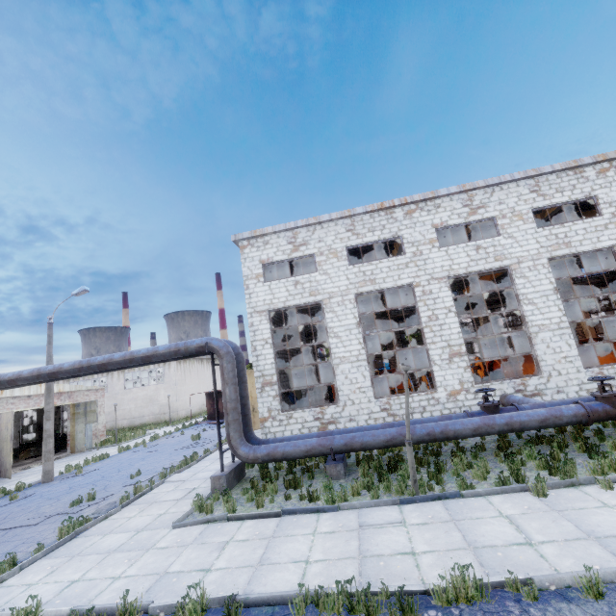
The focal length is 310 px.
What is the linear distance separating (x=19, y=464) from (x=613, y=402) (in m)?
35.1

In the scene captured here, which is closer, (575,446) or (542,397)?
(575,446)

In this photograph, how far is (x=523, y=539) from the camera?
5.54 m

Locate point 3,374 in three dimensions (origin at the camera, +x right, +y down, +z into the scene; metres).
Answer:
(-12.43, 2.73, 12.56)

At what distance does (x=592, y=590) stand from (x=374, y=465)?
20.9ft

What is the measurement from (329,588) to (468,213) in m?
15.8

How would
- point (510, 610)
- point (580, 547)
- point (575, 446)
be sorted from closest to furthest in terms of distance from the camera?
point (510, 610), point (580, 547), point (575, 446)

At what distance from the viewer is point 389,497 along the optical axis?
26.6 ft

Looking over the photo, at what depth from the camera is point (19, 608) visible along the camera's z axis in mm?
5840

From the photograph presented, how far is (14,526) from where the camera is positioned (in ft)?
33.7

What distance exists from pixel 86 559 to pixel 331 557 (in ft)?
19.8

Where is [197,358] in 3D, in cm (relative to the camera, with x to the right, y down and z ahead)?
(-1605, 736, 4484)

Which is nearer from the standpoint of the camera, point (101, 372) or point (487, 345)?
point (101, 372)

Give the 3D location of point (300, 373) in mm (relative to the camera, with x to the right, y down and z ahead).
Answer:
(-633, 5780, 27000)

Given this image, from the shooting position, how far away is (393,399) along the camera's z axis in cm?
1423

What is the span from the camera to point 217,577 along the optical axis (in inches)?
229

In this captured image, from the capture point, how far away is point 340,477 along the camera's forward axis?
9.89 m

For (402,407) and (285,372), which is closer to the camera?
(402,407)

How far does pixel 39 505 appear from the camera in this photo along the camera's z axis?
12.2 m

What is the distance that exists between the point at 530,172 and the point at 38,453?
40957 millimetres

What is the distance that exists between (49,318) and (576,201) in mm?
28507

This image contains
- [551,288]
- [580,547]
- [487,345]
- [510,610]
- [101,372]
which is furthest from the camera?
[487,345]

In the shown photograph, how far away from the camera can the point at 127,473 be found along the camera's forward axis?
15.4 meters
